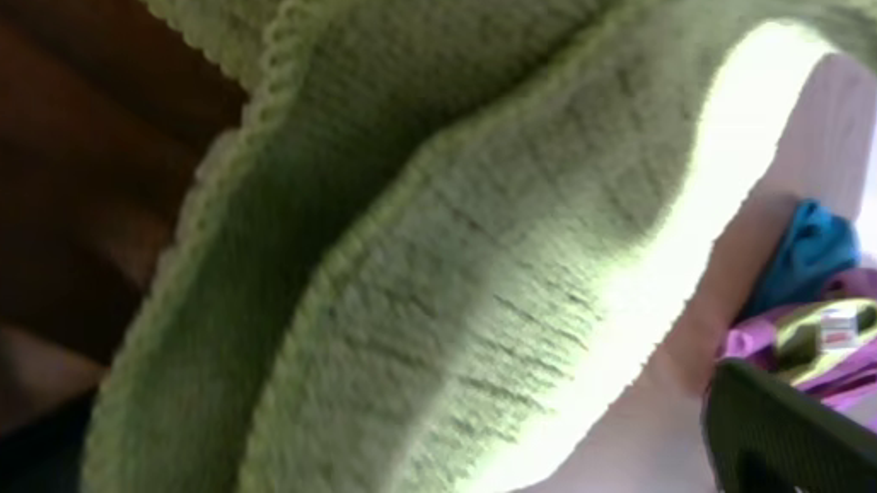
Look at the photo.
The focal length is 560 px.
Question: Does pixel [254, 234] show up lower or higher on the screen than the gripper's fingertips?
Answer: higher

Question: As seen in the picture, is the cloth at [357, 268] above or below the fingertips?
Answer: above

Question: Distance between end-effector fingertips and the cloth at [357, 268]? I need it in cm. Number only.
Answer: 3

